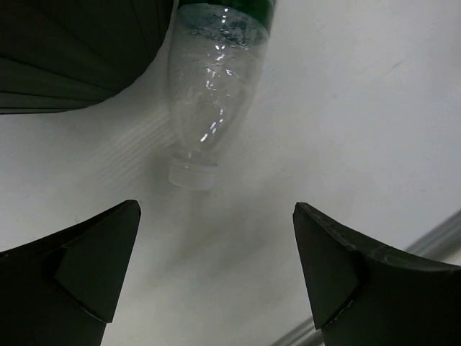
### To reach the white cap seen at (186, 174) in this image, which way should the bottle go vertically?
Down

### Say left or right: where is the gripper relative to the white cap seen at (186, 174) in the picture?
Right

